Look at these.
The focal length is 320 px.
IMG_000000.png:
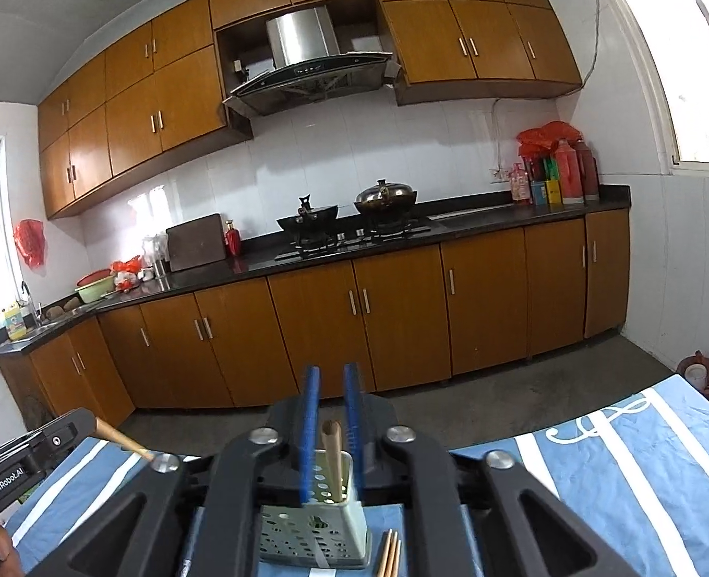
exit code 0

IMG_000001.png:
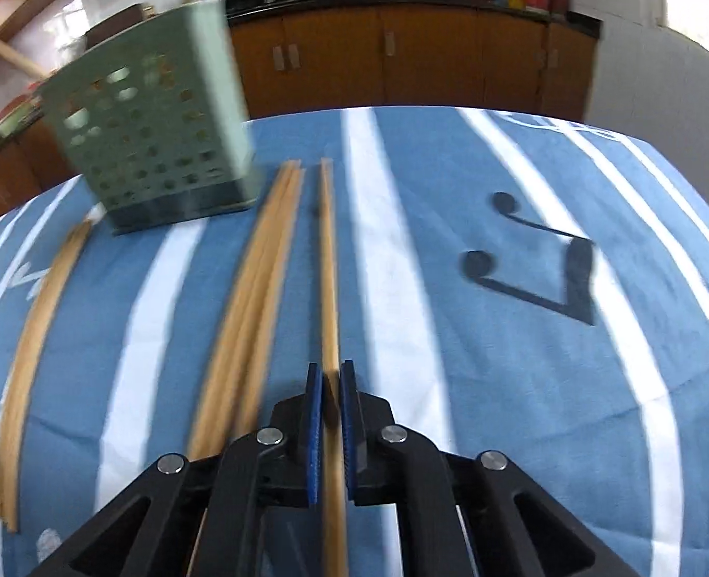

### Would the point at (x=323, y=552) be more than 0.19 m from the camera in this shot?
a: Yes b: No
b

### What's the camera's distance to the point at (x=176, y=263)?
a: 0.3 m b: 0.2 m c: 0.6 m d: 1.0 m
b

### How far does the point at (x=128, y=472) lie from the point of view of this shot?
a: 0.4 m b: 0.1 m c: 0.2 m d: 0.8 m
b

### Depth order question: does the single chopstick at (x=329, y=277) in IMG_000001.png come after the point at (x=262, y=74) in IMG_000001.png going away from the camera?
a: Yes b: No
b

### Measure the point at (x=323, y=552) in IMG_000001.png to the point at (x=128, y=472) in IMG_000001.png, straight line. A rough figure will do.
0.1 m.

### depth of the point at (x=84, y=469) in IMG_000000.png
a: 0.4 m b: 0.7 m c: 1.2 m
a

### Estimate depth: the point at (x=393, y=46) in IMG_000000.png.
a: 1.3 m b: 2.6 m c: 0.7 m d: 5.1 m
a

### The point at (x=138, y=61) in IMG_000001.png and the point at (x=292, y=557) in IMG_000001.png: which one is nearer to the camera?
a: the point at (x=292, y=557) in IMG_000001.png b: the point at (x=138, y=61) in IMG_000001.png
a

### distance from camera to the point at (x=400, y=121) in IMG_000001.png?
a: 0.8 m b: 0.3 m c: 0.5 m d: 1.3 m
b

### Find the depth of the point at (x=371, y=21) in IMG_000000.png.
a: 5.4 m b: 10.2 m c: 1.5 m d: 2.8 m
c

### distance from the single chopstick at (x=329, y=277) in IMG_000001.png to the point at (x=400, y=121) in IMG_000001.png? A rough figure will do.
0.2 m.

